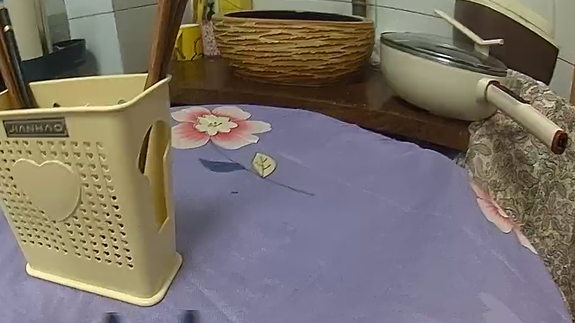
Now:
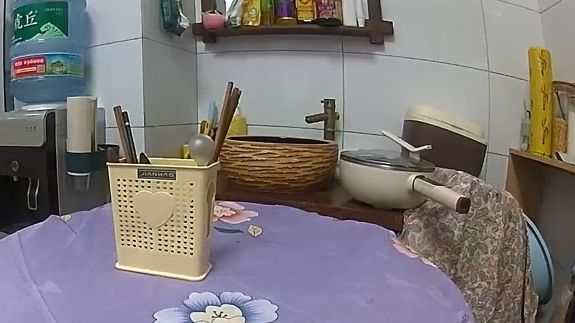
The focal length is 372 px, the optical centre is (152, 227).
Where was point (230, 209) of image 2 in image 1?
[229, 119]
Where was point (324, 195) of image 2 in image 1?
[359, 89]
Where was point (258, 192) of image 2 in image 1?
[270, 86]
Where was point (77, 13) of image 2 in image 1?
out of view
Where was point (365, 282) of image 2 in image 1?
[450, 312]
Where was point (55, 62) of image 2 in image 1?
out of view
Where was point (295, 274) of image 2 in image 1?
[329, 283]
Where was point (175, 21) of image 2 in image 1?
out of view
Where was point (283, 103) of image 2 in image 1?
out of view
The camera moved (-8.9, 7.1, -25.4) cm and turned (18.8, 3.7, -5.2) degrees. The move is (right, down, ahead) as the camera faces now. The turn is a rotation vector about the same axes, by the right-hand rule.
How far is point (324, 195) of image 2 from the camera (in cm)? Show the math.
Match in image 1: (359, 89)
Lens distortion: too large to triangulate
Depth ≈ 97.7 cm
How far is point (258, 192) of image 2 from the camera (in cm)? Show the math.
Match in image 1: (270, 86)
Lens distortion: too large to triangulate
Depth ≈ 101.9 cm
